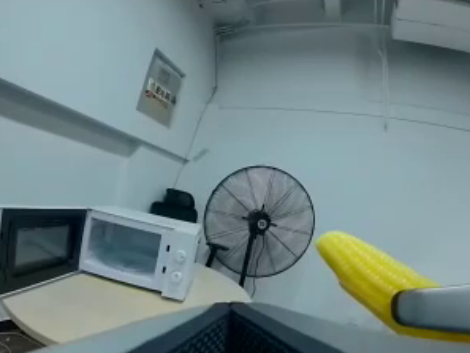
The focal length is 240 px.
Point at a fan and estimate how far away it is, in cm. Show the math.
Position in the image: (258, 214)
Endpoints: (217, 246), (306, 193)
Size in the image = sqrt((306 - 217)^2 + (246 - 193)^2) = 104 px
True size ≈ 74.7 cm
Distance from the camera = focal length * true size / size in the image = 240 * 74.7 / 104 = 172.4 cm
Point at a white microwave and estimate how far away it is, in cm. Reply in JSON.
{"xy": [37, 244], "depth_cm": 60.2}
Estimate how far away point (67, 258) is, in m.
0.743
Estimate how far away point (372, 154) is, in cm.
185.2
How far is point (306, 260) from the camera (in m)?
1.908
